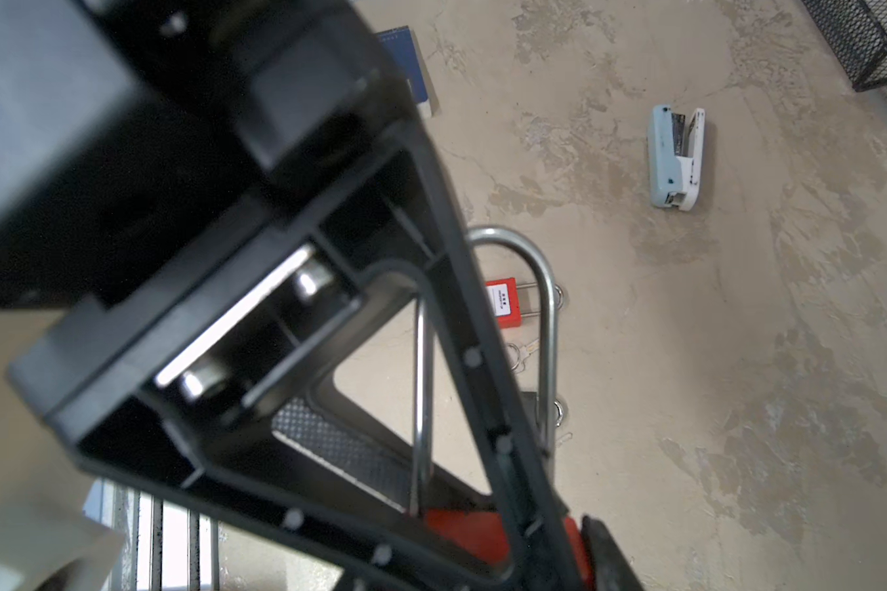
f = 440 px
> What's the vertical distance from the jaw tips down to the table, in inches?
about 11.0 inches
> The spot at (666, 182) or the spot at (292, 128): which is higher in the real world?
the spot at (292, 128)
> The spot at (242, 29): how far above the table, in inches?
about 13.9 inches
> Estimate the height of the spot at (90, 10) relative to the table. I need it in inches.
about 14.1 inches
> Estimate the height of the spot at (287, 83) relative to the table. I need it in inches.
about 13.8 inches
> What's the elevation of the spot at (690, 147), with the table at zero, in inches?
about 0.8 inches
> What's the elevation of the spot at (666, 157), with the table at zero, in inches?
about 1.1 inches
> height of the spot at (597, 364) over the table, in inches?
about 0.0 inches
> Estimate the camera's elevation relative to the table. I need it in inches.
about 15.1 inches
